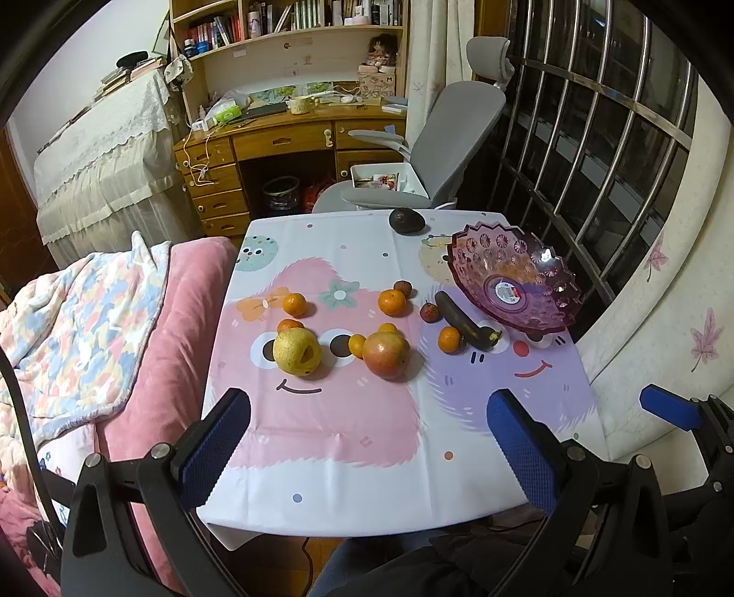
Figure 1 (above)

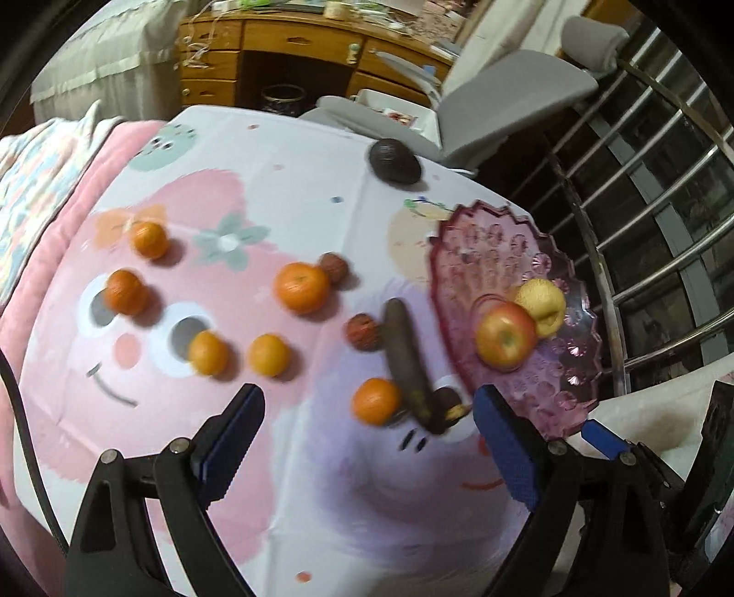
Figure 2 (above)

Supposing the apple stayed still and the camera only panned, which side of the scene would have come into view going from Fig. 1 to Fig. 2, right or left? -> Left
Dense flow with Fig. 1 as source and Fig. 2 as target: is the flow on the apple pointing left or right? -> Right
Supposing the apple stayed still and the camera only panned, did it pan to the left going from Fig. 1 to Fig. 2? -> Yes
